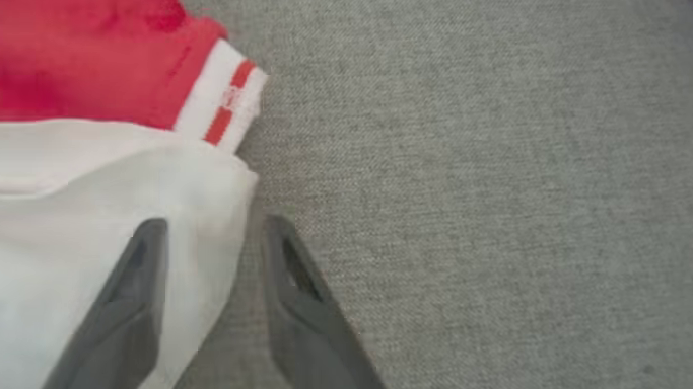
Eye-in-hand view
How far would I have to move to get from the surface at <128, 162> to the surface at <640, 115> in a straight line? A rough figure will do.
140 millimetres.

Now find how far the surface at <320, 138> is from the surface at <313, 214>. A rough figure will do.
22 millimetres.

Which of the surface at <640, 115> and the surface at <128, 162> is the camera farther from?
The surface at <640, 115>.

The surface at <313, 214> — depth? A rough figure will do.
127 millimetres.

